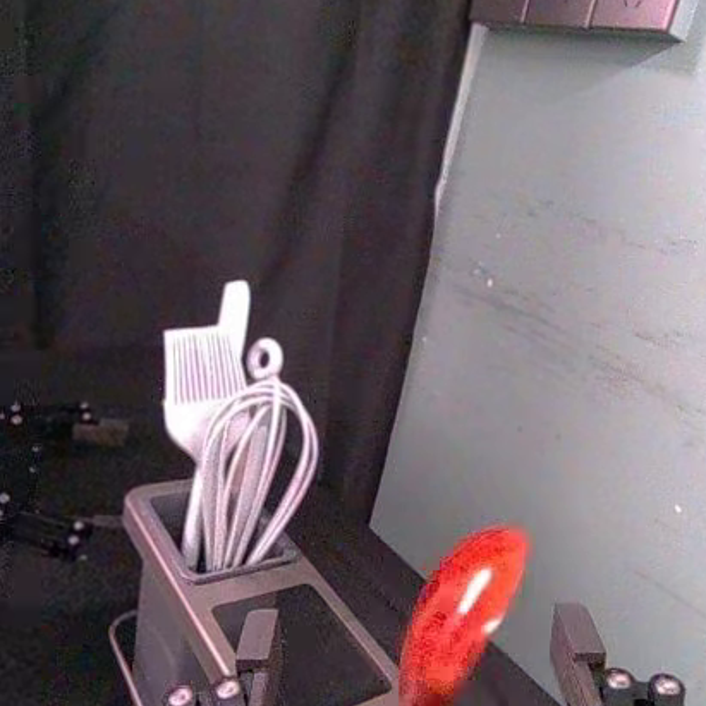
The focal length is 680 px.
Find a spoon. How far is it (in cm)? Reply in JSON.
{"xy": [454, 632], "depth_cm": 19.7}
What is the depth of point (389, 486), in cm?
104.6
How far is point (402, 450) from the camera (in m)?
1.015
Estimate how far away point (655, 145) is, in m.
0.681
